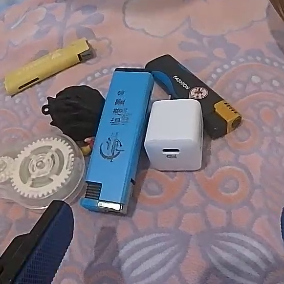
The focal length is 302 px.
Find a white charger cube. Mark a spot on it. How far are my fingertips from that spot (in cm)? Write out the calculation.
Where the fingertips would meet: at (177, 204), depth ≈ 12.9 cm
White charger cube: at (174, 134), depth ≈ 14.4 cm
Ahead = object depth − fingertip depth = 14.4 − 12.9 = 1.5 cm
Right of the fingertips ≈ -0.1 cm
Down from the fingertips ≈ -3.0 cm
Total distance = √(ahead² + right² + down²) = √(1.5² + (-0.1)² + (-3.0)²) = 3.4 cm
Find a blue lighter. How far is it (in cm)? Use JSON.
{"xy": [117, 137], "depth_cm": 15.4}
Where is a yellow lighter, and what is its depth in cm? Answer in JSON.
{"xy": [47, 65], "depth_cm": 22.7}
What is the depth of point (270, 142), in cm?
16.6
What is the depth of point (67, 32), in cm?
25.1
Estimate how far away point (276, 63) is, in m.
0.21
